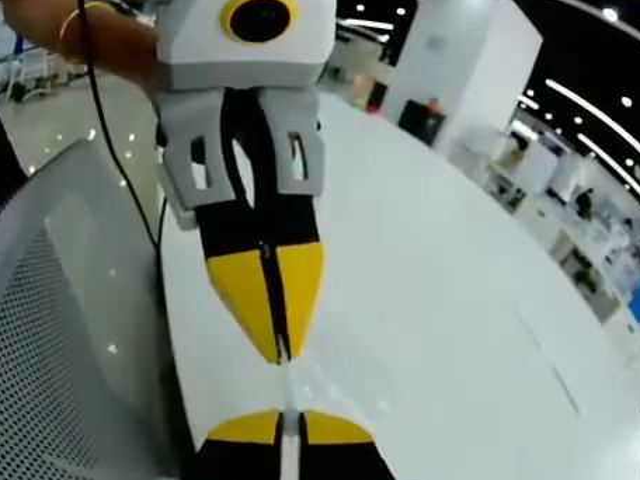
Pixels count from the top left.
Prompt: Is point 163,360 located more distant from the camera compared to point 406,121?
Response: no

Prompt: What is the distance between the camera and point 407,294?
Response: 41 cm

Prompt: dist point 437,223 to point 348,222?
Response: 26 cm

Prompt: Compare point 272,96 with point 437,223: which one is closer to the camera?
Response: point 272,96

